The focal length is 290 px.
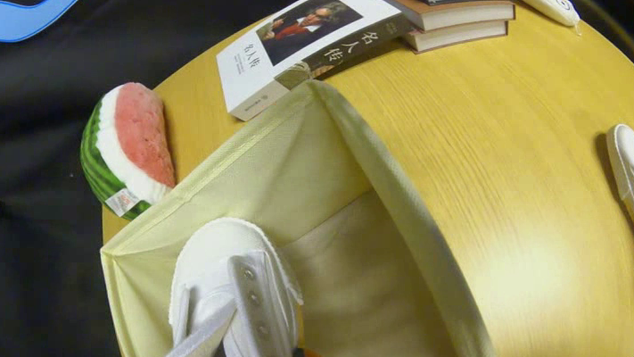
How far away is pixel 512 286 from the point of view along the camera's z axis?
0.698ft

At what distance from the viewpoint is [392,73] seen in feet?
1.111

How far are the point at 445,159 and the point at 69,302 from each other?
0.940 m

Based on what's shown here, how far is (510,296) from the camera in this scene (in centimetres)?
21.0

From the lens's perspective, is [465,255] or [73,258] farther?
[73,258]

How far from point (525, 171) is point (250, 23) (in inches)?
24.20

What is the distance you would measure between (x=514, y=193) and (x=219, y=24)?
649mm

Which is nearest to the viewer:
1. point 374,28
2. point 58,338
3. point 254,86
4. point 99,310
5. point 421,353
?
point 421,353

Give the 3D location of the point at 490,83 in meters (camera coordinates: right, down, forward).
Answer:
(0.206, -0.142, 0.287)

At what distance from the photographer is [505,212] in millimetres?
239

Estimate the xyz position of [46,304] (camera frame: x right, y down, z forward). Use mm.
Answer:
(-742, 346, 467)

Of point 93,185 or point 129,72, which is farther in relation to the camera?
point 129,72

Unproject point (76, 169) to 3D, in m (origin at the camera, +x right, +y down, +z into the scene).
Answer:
(-0.705, -0.080, 0.662)

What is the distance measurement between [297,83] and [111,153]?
0.269 m

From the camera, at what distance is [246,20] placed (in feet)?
1.831

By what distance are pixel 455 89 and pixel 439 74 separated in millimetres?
32

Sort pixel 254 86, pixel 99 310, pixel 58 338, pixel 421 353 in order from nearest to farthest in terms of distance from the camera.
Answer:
pixel 421 353 → pixel 254 86 → pixel 58 338 → pixel 99 310

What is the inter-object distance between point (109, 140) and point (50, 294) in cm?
62.7

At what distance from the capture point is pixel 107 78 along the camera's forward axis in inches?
20.60

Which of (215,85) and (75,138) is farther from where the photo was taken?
(75,138)

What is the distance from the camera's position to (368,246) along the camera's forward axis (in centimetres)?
26.9

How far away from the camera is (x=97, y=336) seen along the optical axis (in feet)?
1.706

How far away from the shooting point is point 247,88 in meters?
0.355
